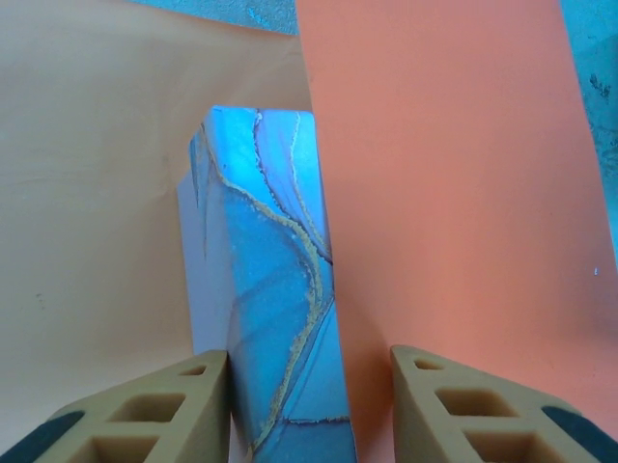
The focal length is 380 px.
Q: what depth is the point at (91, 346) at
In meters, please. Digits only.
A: 0.120
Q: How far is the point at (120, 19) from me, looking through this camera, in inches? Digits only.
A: 5.4
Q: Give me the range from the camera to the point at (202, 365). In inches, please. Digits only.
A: 3.2
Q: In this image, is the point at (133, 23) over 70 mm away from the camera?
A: Yes.
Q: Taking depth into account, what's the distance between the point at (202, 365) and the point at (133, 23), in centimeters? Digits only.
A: 12.7
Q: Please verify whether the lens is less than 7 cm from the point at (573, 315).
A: No.
